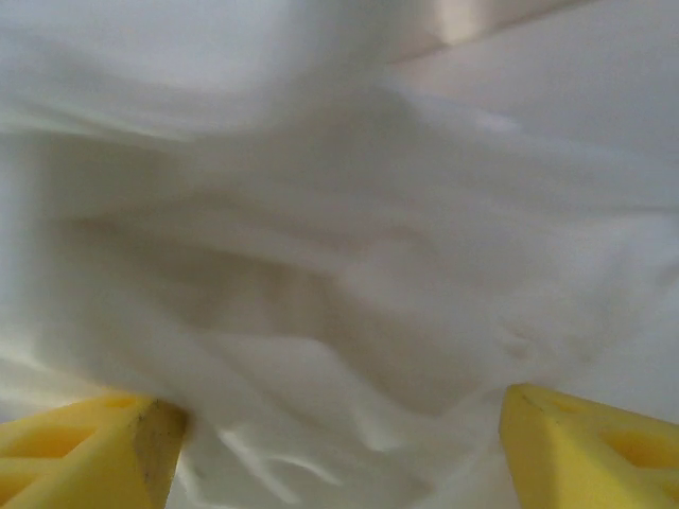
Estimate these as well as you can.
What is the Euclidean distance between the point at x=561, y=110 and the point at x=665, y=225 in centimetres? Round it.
16 centimeters
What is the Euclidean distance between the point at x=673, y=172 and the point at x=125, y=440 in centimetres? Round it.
37 centimeters
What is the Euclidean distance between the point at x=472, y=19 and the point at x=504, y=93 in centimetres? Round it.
14 centimeters
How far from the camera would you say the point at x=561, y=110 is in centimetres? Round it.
39 centimeters
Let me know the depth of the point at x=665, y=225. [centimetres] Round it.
28 centimeters
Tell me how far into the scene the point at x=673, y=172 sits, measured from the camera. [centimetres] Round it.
30 centimeters
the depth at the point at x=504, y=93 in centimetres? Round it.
45 centimeters
